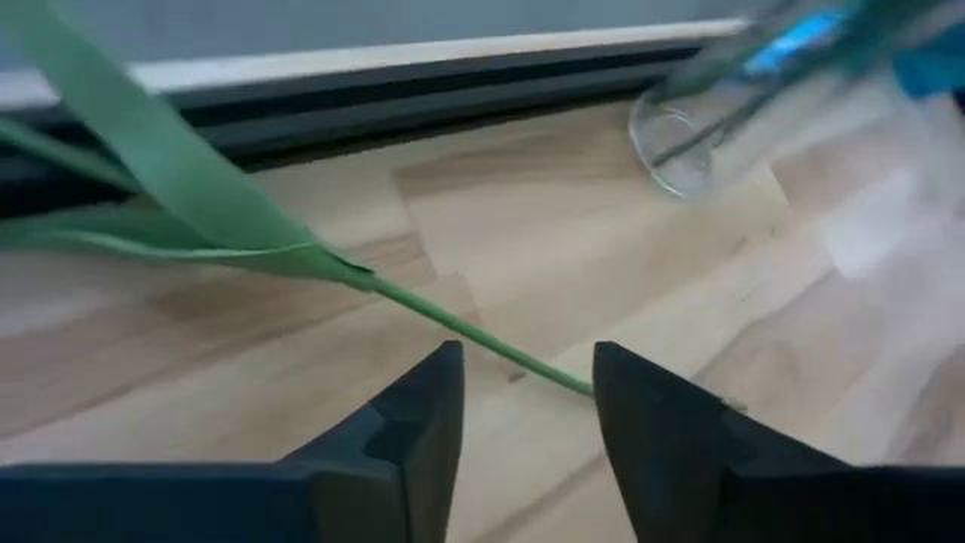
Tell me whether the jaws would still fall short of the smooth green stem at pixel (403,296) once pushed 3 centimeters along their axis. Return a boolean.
True
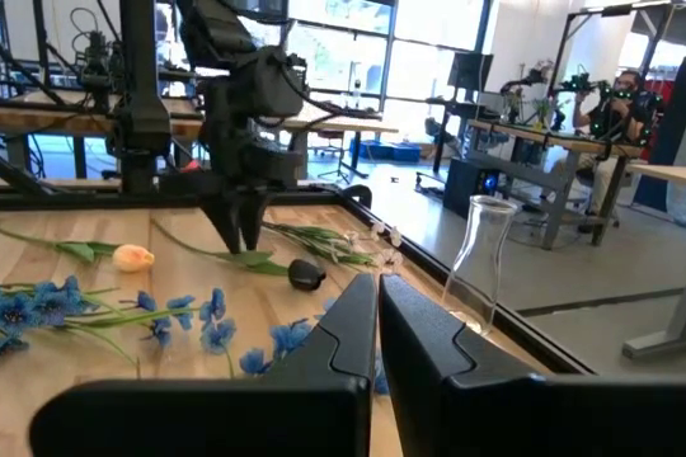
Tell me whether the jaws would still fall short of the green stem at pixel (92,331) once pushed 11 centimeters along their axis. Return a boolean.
True
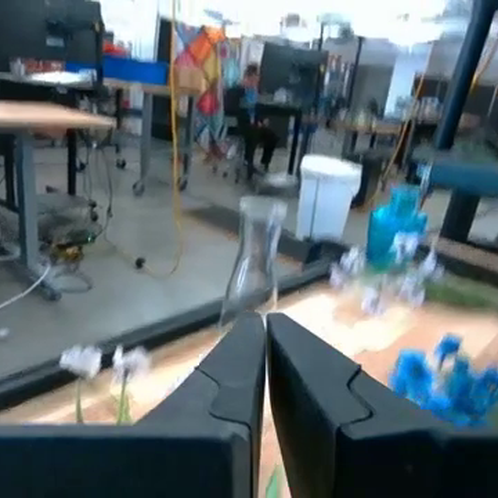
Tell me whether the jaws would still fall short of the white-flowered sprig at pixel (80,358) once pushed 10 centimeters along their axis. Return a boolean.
True
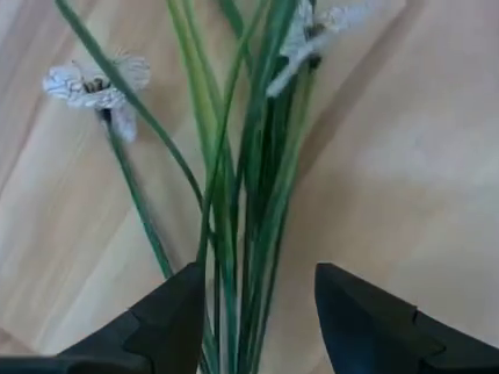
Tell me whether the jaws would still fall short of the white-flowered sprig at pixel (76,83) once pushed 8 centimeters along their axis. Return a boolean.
False
